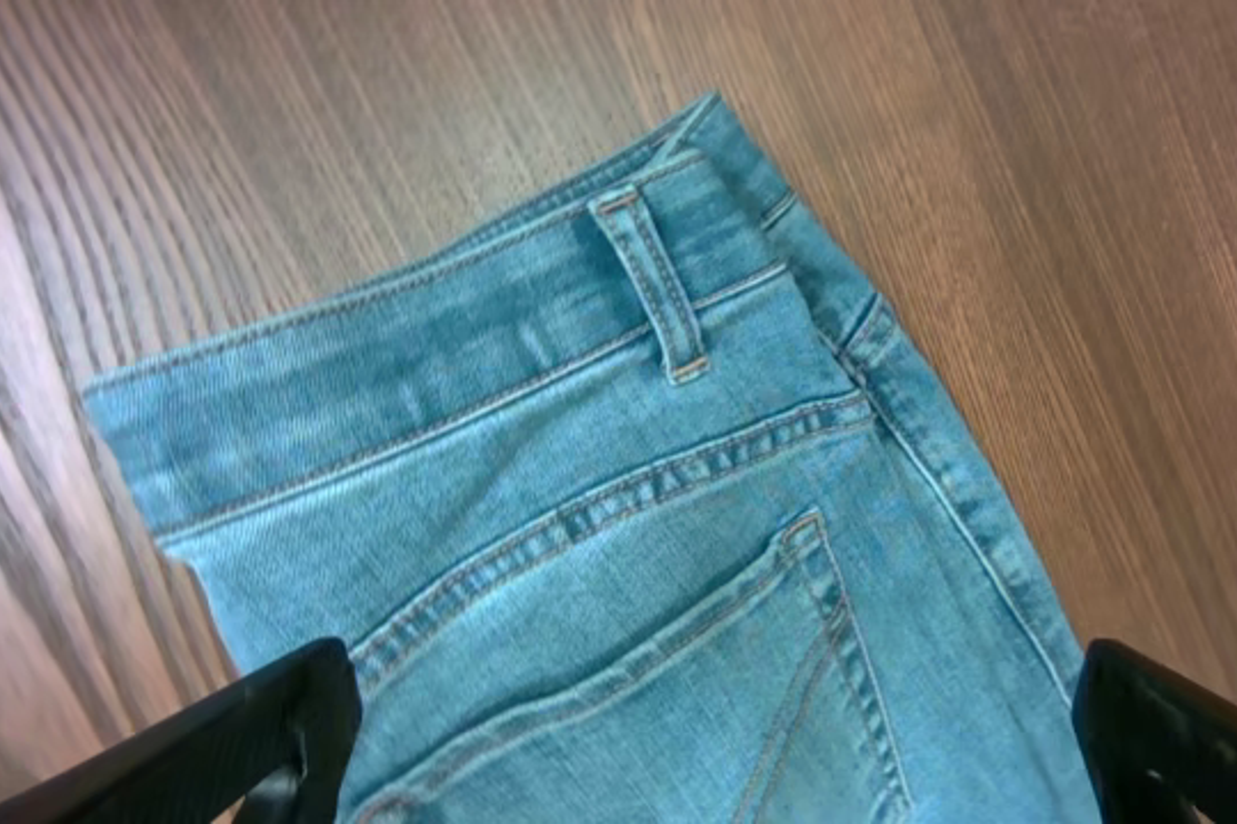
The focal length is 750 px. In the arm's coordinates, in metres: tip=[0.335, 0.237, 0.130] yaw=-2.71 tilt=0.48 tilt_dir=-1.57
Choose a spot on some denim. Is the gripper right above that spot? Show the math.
Denim: pixel (580, 468)
Where the gripper would land: (628, 521)
Error right in the image ≈ -0.013 m
Error up in the image ≈ 0.016 m
Image right, in the arm's axes = (cos(yaw), sin(yaw)) = (cos(-2.71), sin(-2.71)) = (-0.908, -0.418)
Image up, in the arm's axes = (-sin(yaw), cos(yaw)) = (0.418, -0.908)
Move = error right * image right + error up * image up = -0.013 * (-0.908, -0.418) + 0.016 * (0.418, -0.908) = (0.018, -0.009) m
Target = tip + move = (0.335, 0.237) + (0.018, -0.009) = (0.353, 0.228) m
Distance to move = sqrt(0.018^2 + (-0.009)^2) = 0.02012 m
Lined up (within 0.02 m)? 0.02012 >= 0.02, so no
